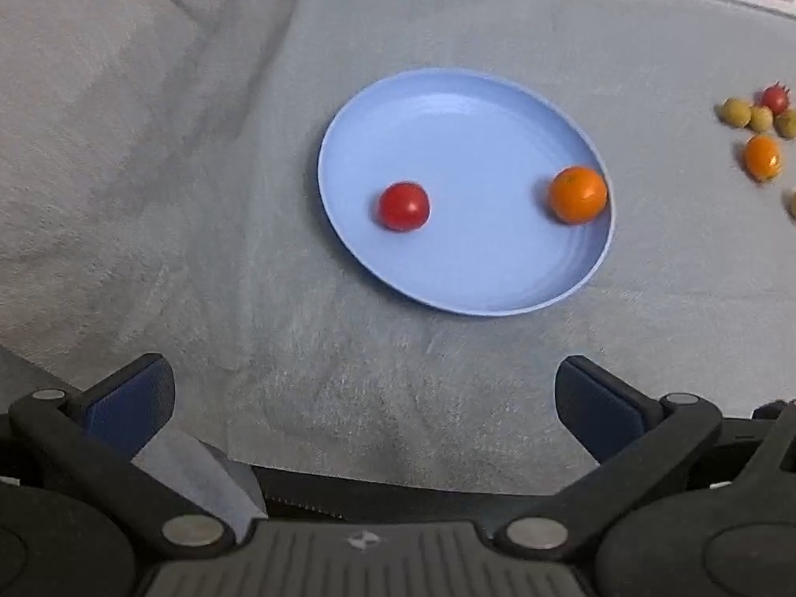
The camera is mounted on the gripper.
distance camera the orange at (575,194)
In cm, please. Leave out the unit.
Answer: 35.8
With the gripper opened to 1.7 centimetres, will the red tomato at (405,205) fit between the fingers?
Answer: No
will need to grip the blue plate, how wide is it
In cm, please. Leave out the unit.
Answer: 19.3
So how far is the orange at (575,194) from the blue plate at (484,145)? In cm, please. Leave out the unit.
Answer: 7.7
Please identify which of the red tomato at (405,205) and the blue plate is nearest the camera.
Answer: red tomato
